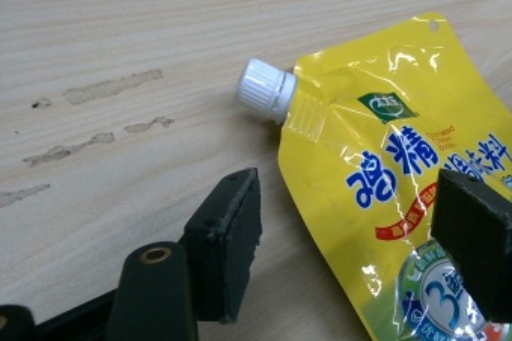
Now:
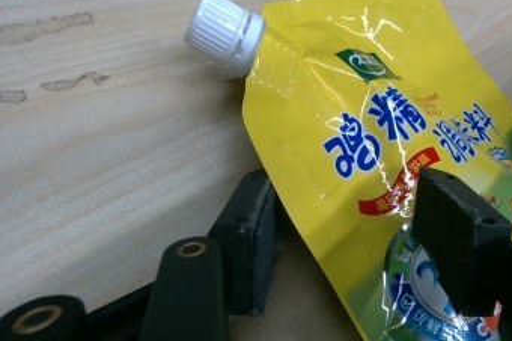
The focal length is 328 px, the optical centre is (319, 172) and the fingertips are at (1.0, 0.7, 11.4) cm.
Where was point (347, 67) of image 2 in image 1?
[367, 110]
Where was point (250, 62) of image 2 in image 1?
[285, 113]
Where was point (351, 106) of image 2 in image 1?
[371, 144]
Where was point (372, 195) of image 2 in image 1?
[388, 223]
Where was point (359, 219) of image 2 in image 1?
[376, 244]
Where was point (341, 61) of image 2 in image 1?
[362, 105]
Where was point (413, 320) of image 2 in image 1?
[421, 332]
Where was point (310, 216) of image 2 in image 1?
[332, 241]
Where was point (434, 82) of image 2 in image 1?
[450, 115]
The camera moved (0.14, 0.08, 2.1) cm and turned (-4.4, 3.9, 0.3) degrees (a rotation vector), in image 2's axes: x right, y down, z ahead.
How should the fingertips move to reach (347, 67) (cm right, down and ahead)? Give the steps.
In image 1: (367, 110)
Lens distortion: small
Without the rotation = (367, 110) rotated by (4.4, -3.9, -0.3) degrees = (345, 84)
Parallax in y = 84 − 67 = 17 px
Pixels from centre = 84 − 172 = -88 px
Depth = (focal length × move down − pixels from centre × move ahead) ÷ parallax = (328 × 0.08 − (-88) × 2.1) ÷ 17 = (26.24 − (-184.8)) ÷ 17 = 211.04 ÷ 17 = 12.4 cm
Right of the camera = (x − centre x) × depth ÷ focal length = (347 − 319) × 12.4 ÷ 328 = 1.1 cm
Down from the camera = (y − centre y) × depth ÷ focal length = (67 − 172) × 12.4 ÷ 328 = -4.0 cm
Offset = (right, down, depth) − fingertips = (1.1, -4.0, 12.4) − (1.0, 0.7, 11.4) = (0.1, -4.7, 1.0) cm
Would closing now pinch that exact spot? no
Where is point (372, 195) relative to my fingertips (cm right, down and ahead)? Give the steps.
In image 1: (388, 223)
Lens distortion: small
Without the rotation = (388, 223) rotated by (4.4, -3.9, -0.3) degrees = (365, 197)
Parallax in x = 365 − 372 = -7 px, too small to triangulate
Depth by eye ≈ 11.1 cm
Right of the camera = (x − centre x) × depth ÷ focal length = (372 − 319) × 11.1 ÷ 328 = 1.8 cm
Down from the camera = (y − centre y) × depth ÷ focal length = (195 − 172) × 11.1 ÷ 328 = 0.8 cm
Offset = (right, down, depth) − fingertips = (1.8, 0.8, 11.1) − (1.0, 0.7, 11.4) = (0.8, 0.1, -0.3) cm
Would closing now pinch that exact spot? yes
